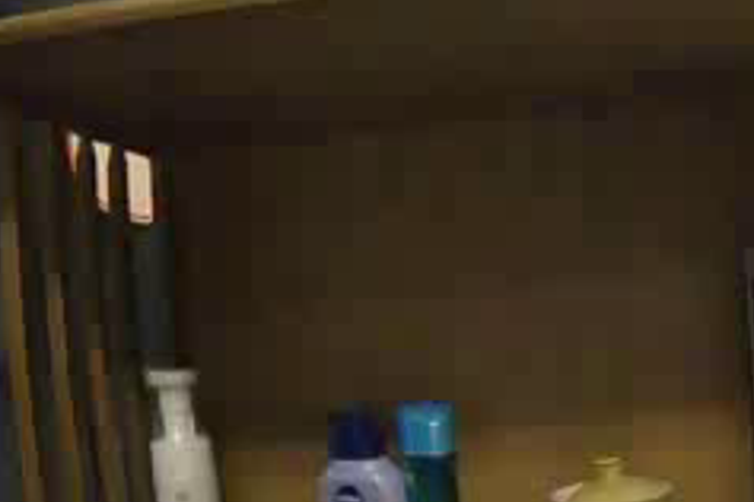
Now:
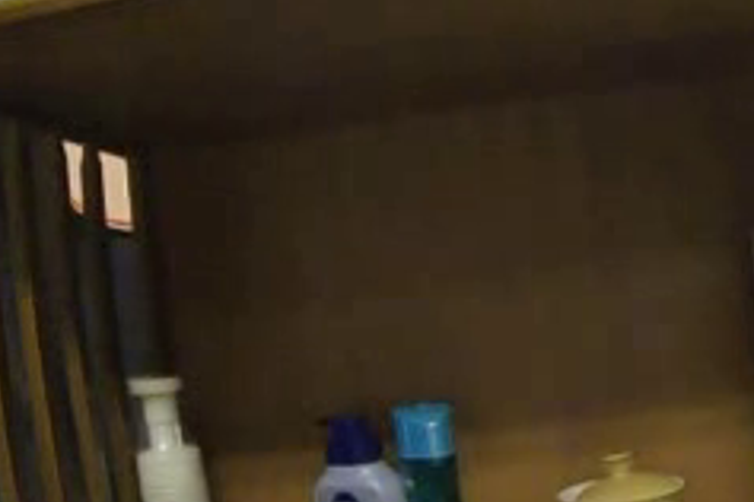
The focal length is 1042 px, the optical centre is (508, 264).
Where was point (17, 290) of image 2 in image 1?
[46, 286]
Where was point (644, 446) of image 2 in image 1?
[634, 451]
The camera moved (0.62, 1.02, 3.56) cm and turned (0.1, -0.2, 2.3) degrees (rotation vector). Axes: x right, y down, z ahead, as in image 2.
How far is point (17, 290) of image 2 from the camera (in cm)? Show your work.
Same point in image 1: (46, 286)
Lens distortion: too large to triangulate
Estimated depth ≈ 55.5 cm
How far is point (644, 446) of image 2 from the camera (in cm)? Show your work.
Same point in image 1: (634, 451)
Lens distortion: too large to triangulate
Estimated depth ≈ 75.4 cm
